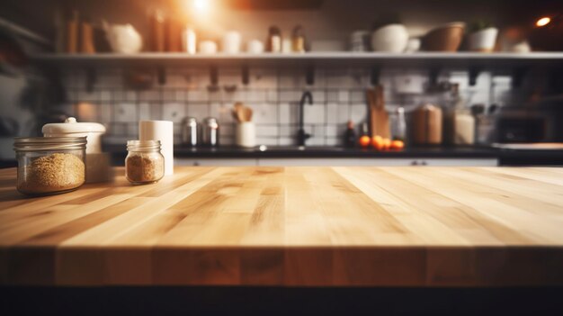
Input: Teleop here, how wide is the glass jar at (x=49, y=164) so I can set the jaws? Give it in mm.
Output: 100 mm
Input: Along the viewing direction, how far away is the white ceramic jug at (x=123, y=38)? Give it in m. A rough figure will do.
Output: 1.79 m
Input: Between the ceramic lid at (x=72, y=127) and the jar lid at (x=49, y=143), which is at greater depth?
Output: The ceramic lid
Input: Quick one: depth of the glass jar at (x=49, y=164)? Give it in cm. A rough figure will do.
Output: 53 cm
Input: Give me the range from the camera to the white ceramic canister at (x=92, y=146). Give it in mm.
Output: 650 mm
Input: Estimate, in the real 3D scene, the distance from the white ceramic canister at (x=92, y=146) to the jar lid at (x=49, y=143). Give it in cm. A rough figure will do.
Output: 12 cm
